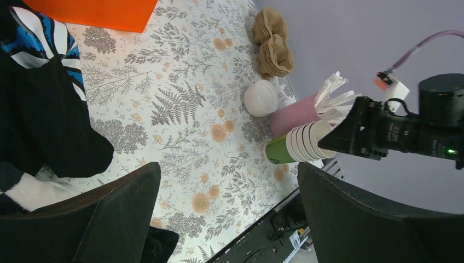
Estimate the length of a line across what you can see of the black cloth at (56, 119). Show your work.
Physical size ≈ 22.3 cm
Edges: (56, 21), (56, 173)
Apparent size = 173 - 21 = 152 px
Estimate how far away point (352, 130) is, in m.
0.404
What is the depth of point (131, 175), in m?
0.117
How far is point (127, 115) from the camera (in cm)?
45.8
